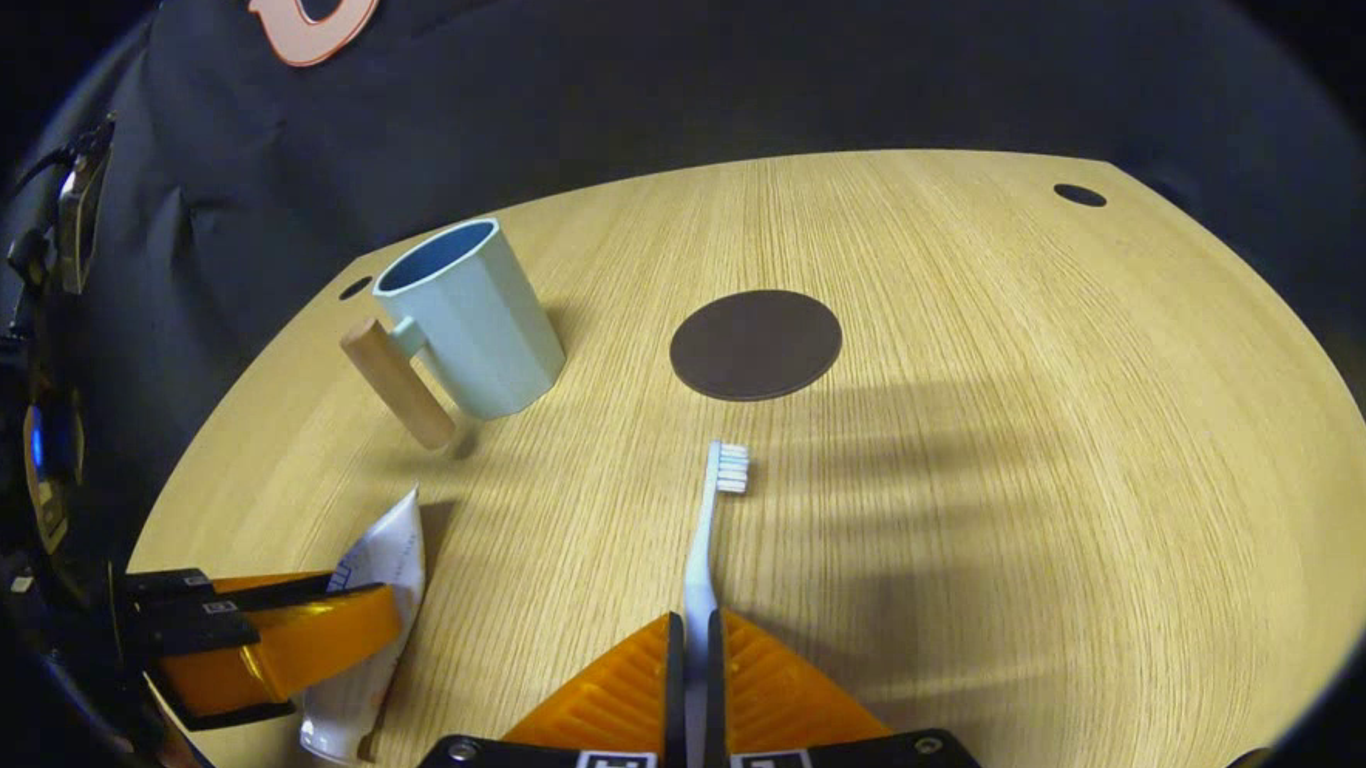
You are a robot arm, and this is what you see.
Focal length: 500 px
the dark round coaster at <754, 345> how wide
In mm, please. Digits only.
87
